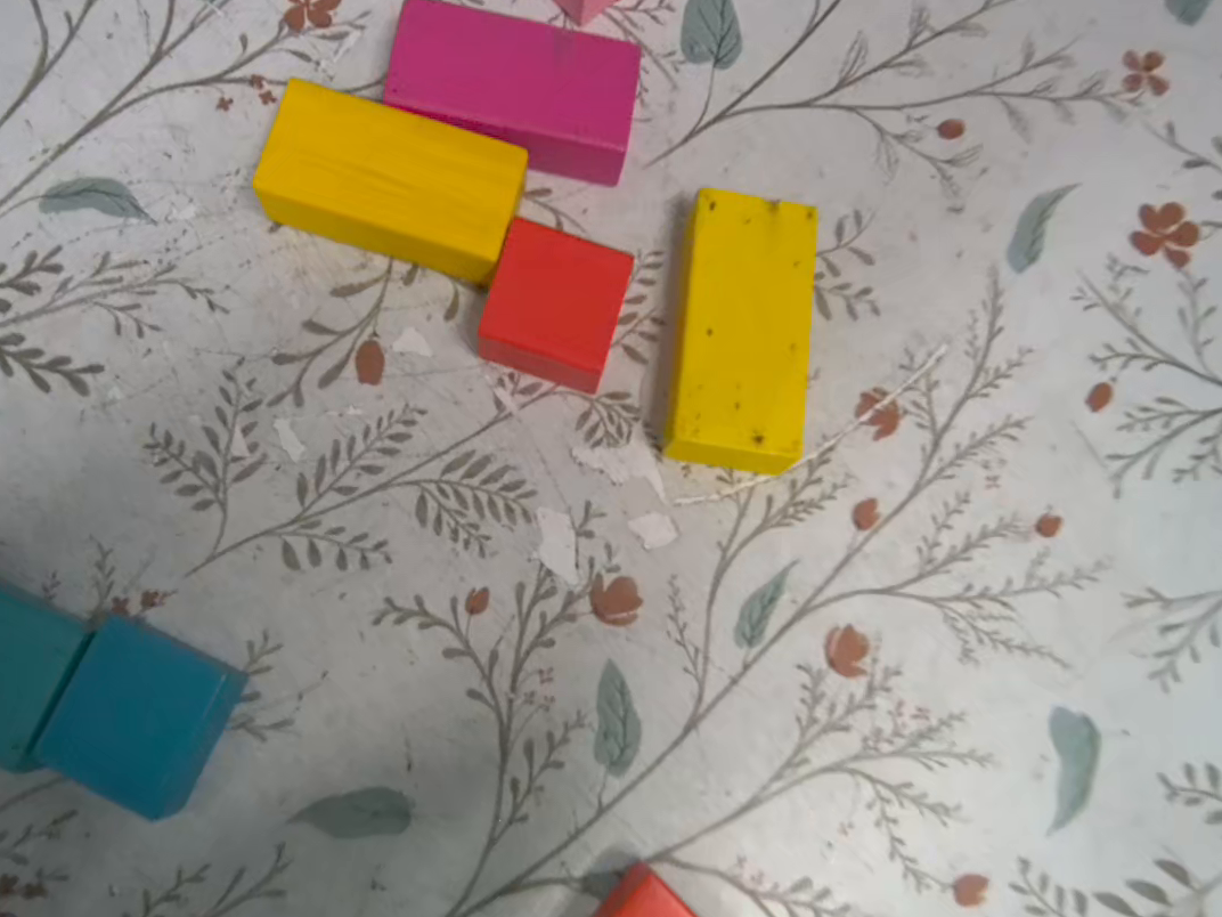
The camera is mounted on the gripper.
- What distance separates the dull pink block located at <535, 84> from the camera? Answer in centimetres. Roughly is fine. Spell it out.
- Eighteen centimetres
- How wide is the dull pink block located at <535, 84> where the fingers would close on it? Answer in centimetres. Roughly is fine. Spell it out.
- Three centimetres
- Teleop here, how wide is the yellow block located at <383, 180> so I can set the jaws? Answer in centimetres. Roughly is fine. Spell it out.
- Three centimetres
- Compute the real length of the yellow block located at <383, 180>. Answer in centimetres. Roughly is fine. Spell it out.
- Six centimetres
